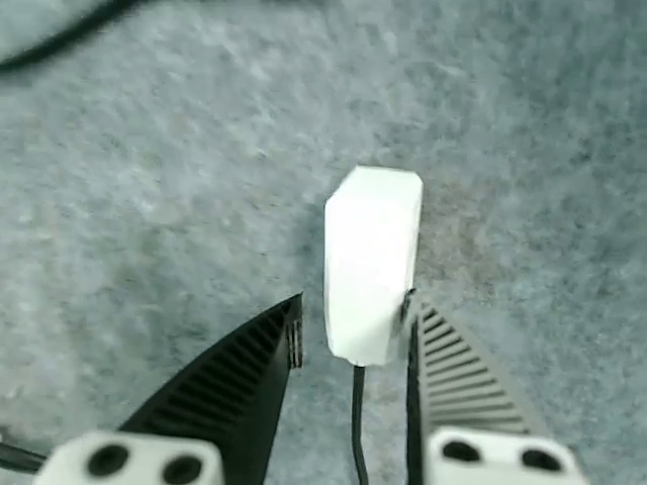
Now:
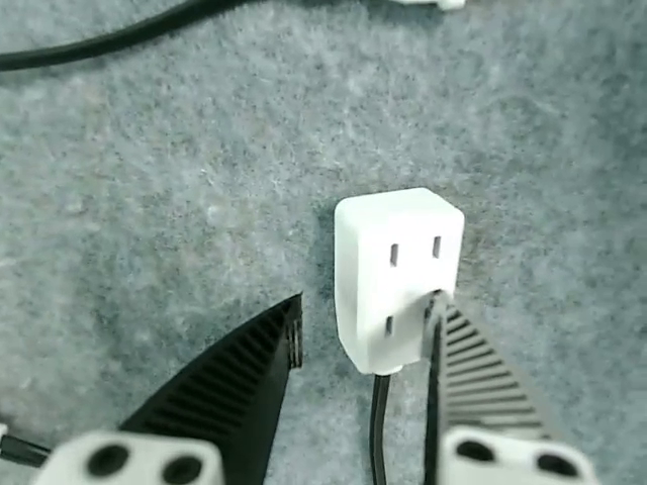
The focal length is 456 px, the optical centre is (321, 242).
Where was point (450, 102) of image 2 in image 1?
[357, 77]
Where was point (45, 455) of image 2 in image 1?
[41, 461]
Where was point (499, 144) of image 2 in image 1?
[414, 114]
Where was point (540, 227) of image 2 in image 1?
[471, 193]
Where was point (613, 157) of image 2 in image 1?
[531, 113]
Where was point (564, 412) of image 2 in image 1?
[536, 386]
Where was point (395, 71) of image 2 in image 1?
[299, 53]
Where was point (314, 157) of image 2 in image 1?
[237, 145]
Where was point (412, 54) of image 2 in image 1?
[313, 34]
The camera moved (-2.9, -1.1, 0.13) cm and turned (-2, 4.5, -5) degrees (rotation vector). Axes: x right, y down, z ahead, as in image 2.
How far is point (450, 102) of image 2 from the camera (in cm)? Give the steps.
In image 1: (357, 77)
Lens distortion: small
Without the rotation = (357, 77) rotated by (2, -4.5, 5) degrees = (336, 62)
Disparity in x = 336 − 450 = -114 px
Pixels from centre = 336 − 321 = 15 px
Depth = (focal length × move right − pixels from centre × move ahead) ÷ disparity = (456 × (-2.9) − 15 × 0.13) ÷ (-114) = (-1322.4 − 1.95) ÷ (-114) = -1324.35 ÷ (-114) = 11.6 cm
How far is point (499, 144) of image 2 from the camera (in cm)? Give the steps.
In image 1: (414, 114)
Lens distortion: small
Without the rotation = (414, 114) rotated by (2, -4.5, 5) degrees = (389, 106)
Disparity in x = 389 − 499 = -110 px
Pixels from centre = 389 − 321 = 68 px
Depth = (focal length × move right − pixels from centre × move ahead) ÷ disparity = (456 × (-2.9) − 68 × 0.13) ÷ (-110) = (-1322.4 − 8.84) ÷ (-110) = -1331.24 ÷ (-110) = 12.1 cm
